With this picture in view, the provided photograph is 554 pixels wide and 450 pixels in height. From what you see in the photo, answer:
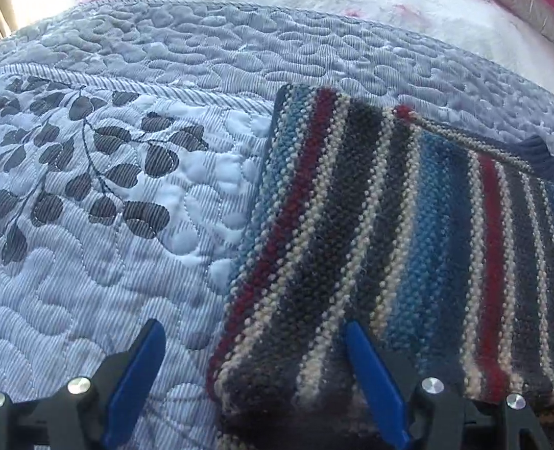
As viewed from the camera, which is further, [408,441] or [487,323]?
[487,323]

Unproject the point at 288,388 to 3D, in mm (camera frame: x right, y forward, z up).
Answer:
(5, 99, -57)

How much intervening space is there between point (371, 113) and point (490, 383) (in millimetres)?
150

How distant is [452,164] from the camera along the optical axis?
6.29 inches

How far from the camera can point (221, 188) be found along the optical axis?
0.555ft

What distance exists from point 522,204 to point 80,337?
0.810 feet

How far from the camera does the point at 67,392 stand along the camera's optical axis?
0.060 metres

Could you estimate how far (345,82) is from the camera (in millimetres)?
222

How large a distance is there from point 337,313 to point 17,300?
0.482ft

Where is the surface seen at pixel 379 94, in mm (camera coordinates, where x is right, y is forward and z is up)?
(80, 218, 101)

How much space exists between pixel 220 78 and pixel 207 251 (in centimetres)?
14.1

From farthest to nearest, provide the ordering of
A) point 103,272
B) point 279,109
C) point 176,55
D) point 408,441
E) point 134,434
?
1. point 176,55
2. point 279,109
3. point 103,272
4. point 134,434
5. point 408,441

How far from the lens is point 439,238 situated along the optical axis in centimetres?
13.5

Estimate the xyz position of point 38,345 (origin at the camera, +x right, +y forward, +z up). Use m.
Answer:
(-0.106, 0.102, -0.052)

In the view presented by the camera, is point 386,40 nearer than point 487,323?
No

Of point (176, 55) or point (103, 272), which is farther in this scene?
point (176, 55)

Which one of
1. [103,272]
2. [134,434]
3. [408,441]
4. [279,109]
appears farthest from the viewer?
[279,109]

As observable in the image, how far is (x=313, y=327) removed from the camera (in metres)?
0.112

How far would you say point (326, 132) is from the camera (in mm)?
159

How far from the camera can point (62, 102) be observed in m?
0.173

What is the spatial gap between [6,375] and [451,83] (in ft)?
1.198

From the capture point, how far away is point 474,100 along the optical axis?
0.222 meters

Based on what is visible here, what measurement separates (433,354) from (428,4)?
42.3 centimetres
